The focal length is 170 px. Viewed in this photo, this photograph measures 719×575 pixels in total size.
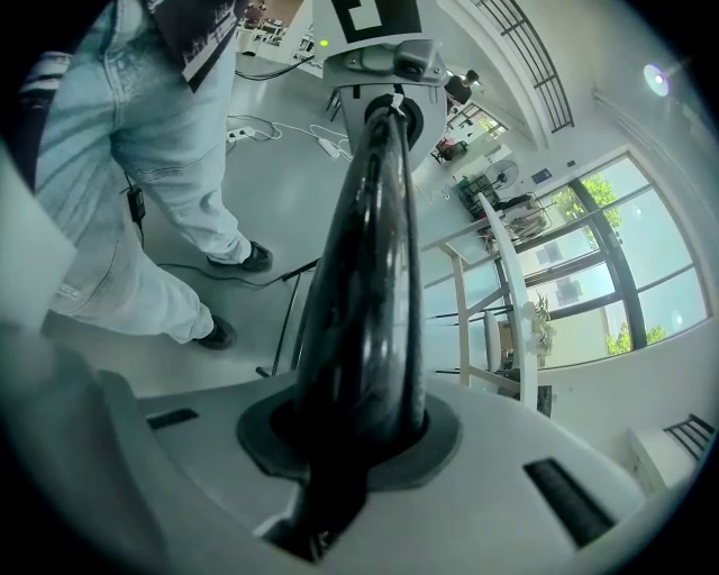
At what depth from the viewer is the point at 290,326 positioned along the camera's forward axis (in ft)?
2.58

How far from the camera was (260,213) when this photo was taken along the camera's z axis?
0.87 metres

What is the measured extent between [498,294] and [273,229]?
4.076 ft

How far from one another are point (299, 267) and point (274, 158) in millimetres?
900

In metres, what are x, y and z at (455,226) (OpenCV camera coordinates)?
(1.607, -0.899, 2.485)

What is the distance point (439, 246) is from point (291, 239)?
87.6cm

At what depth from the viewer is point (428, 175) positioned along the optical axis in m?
2.69

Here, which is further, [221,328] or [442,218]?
[442,218]

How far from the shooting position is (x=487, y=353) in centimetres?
97.6

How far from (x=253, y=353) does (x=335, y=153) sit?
1759 millimetres

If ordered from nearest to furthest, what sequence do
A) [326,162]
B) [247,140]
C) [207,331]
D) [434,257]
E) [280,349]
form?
[207,331], [280,349], [247,140], [326,162], [434,257]

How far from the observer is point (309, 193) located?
111.3 cm

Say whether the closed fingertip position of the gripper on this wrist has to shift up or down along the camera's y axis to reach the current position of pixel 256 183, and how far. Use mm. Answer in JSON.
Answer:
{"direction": "up", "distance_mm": 675}

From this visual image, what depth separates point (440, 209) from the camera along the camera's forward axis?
2360mm

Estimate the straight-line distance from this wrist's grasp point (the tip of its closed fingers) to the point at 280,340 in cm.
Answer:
75.9

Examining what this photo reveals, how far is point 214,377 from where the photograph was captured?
522 millimetres

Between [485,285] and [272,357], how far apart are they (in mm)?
3324

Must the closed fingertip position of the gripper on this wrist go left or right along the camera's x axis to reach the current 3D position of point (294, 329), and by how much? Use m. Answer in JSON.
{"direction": "left", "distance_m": 0.302}

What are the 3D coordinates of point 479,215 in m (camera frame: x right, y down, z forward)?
(2.881, -1.566, 3.367)

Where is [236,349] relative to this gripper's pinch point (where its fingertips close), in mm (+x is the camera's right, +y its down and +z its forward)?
(-518, 246, 510)

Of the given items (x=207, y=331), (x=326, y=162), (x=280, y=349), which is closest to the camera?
(x=207, y=331)

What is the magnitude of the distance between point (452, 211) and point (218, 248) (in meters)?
3.26

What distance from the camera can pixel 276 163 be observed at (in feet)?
3.39

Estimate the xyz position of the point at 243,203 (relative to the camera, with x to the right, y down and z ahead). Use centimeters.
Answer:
(-65.7, -44.6, 82.1)

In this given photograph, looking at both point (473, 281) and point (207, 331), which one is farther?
point (473, 281)

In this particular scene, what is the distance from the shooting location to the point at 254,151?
949 mm

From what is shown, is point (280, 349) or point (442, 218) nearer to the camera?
point (280, 349)
